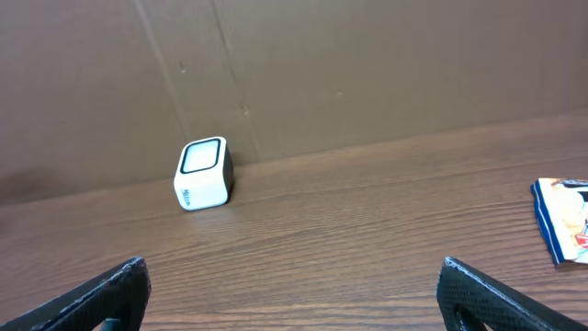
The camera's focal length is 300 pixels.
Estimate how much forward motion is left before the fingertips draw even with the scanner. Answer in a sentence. Counting only the direction the gripper points, the scanner is ahead of the jaw tips by 15.4 inches.
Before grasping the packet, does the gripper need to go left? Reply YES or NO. NO.
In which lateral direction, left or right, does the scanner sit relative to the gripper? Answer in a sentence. For alignment with the scanner, the direction of travel is left.
